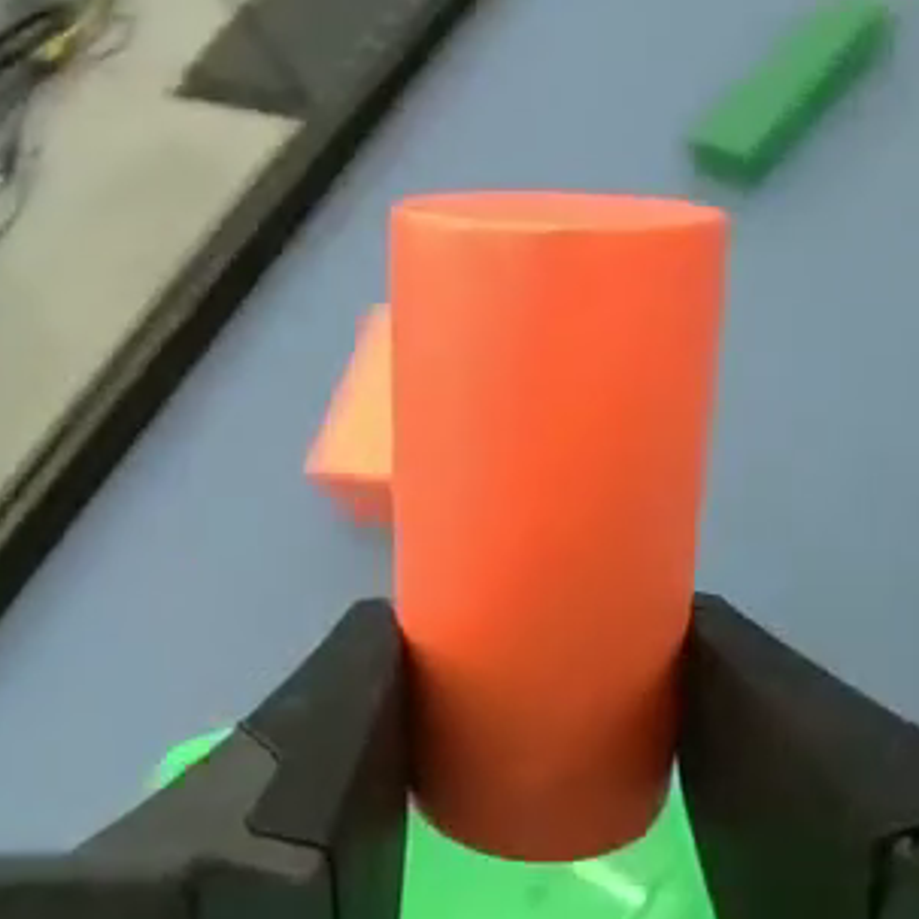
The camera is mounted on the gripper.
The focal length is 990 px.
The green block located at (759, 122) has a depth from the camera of 309mm.
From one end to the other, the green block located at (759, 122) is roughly 76mm.
